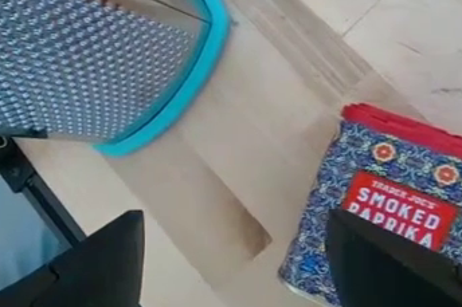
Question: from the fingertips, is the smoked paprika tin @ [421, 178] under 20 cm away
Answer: Yes.

